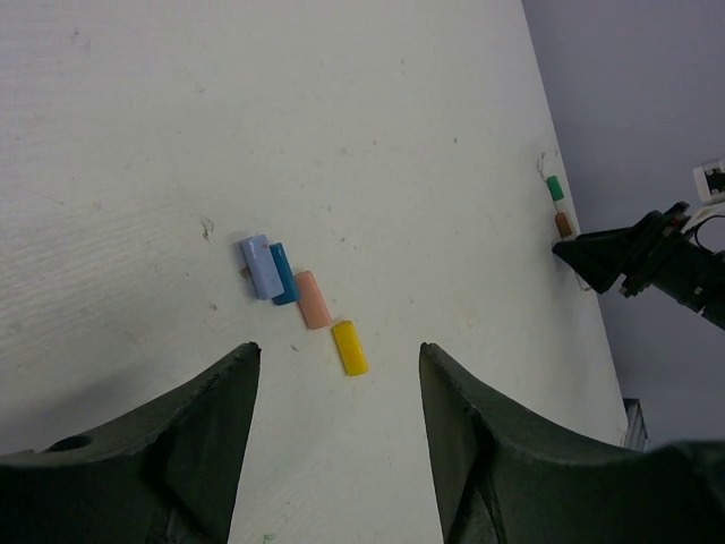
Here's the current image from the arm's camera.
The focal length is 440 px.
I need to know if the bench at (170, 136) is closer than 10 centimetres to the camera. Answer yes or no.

No

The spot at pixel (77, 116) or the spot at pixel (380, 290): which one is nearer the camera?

The spot at pixel (77, 116)

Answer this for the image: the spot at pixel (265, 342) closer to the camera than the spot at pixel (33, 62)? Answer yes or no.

No

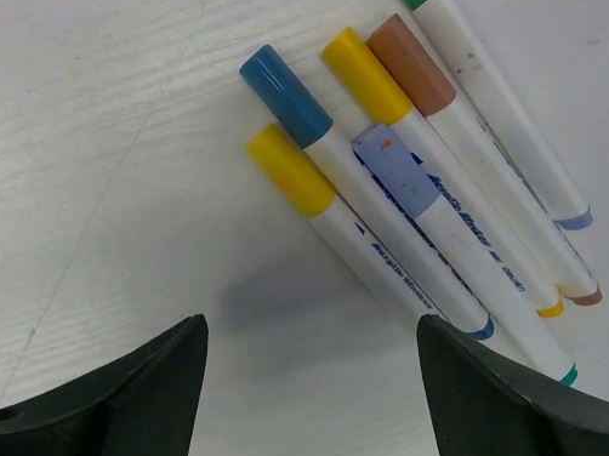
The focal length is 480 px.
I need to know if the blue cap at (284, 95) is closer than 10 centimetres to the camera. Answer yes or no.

No

